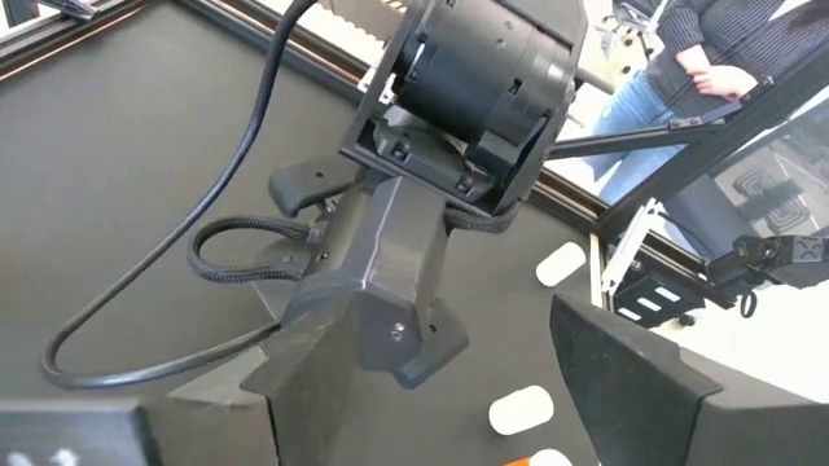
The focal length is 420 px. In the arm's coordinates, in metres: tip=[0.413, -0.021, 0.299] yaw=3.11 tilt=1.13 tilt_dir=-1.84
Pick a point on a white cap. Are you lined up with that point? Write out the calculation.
White cap: pixel (522, 409)
Spot straight below the gripper: below the image
Error right in the image ≈ 0.207 m
Error up in the image ≈ 0.076 m
Image right, in the arm's axes = (cos(yaw), sin(yaw)) = (cos(3.11), sin(3.11)) = (-1.000, 0.032)
Image up, in the arm's axes = (-sin(yaw), cos(yaw)) = (-0.032, -1.000)
Move = error right × image right + error up × image up = 0.207 × (-1.000, 0.032) + 0.076 × (-0.032, -1.000) = (-0.209, -0.069) m
Goal = tip + move = (0.413, -0.021) + (-0.209, -0.069) = (0.204, -0.090) m
Distance to move = √((-0.209)² + (-0.069)²) = 0.220 m
Lined up (within 0.02 m)? 0.220 ≥ 0.02, so no
